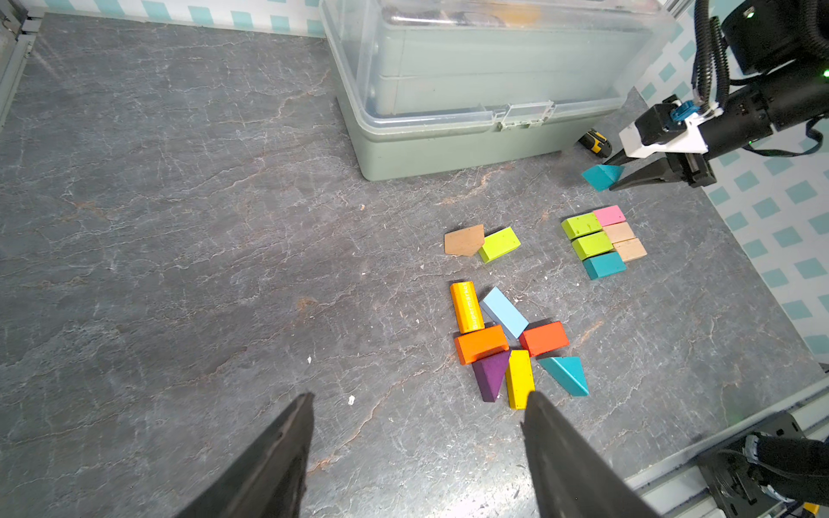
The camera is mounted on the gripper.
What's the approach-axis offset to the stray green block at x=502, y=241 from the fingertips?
12.1 inches
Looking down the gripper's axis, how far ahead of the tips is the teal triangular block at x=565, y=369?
7.2 inches
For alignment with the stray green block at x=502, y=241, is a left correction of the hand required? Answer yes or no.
no
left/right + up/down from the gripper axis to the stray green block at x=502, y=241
4.7 inches to the right, 3.4 inches down
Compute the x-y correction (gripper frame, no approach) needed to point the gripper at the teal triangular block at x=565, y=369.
6.8 inches to the right, 7.1 inches down
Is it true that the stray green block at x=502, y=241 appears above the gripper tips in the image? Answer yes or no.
yes
